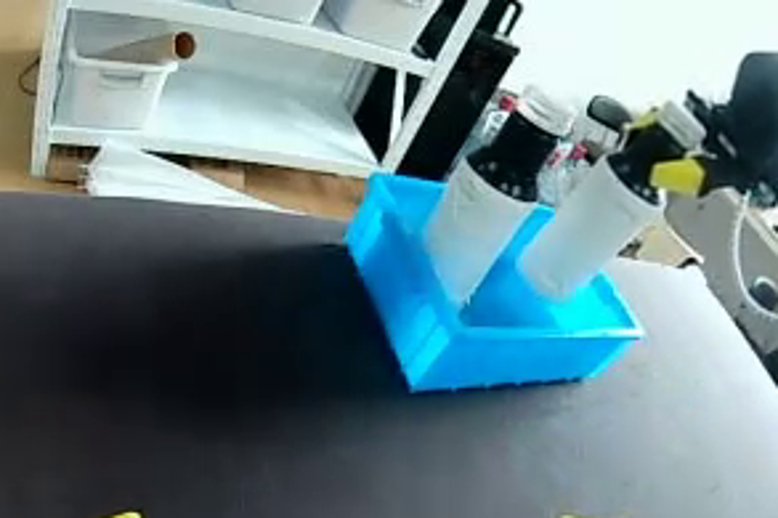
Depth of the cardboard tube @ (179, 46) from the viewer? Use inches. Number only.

51.1

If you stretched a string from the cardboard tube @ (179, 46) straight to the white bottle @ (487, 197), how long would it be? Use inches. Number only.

48.9

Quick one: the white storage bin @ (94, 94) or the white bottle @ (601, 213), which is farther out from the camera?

white storage bin

